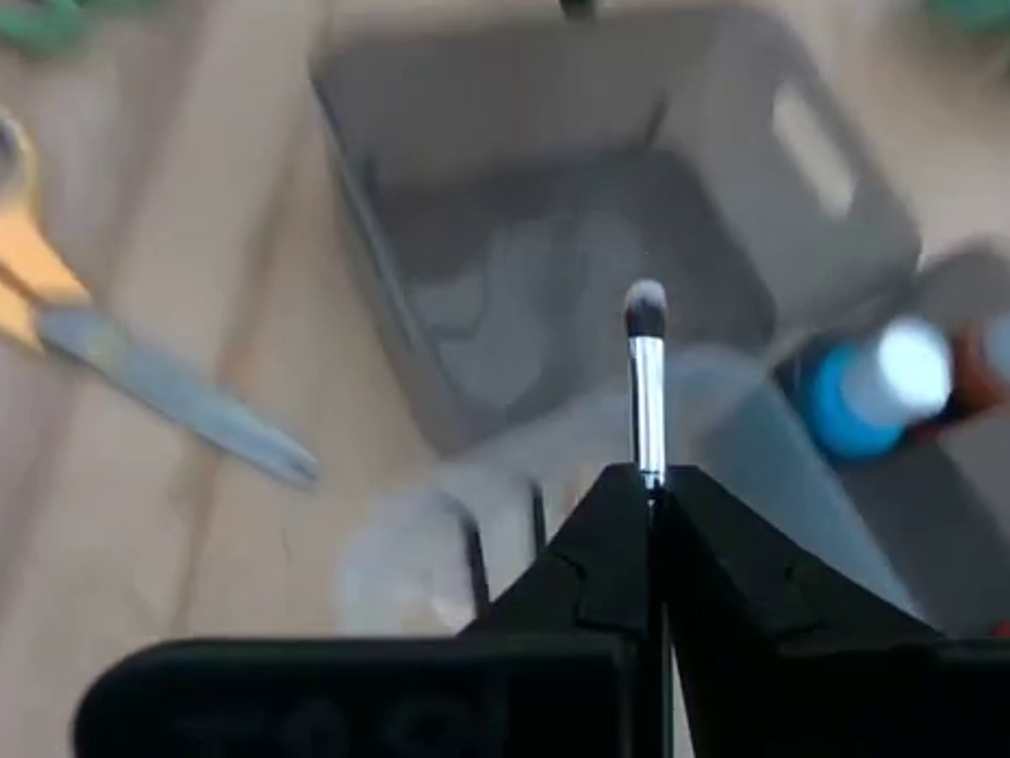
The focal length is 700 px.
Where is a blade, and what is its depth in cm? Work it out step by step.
Location: (81, 333)
Endpoints: (42, 310), (316, 474)
Span in pixels = √((316 − 42)² + (474 − 310)²) = 319 px
True span ≈ 10.4 cm
Depth = focal length × true span ÷ span in pixels = 700 × 10.4 ÷ 319 = 22.8 cm
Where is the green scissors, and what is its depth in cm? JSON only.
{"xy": [42, 29], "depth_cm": 26.1}
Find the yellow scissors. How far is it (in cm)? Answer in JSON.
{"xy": [38, 309], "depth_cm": 22.7}
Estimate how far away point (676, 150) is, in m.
0.353
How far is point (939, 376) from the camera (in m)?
0.211
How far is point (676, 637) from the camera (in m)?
0.089
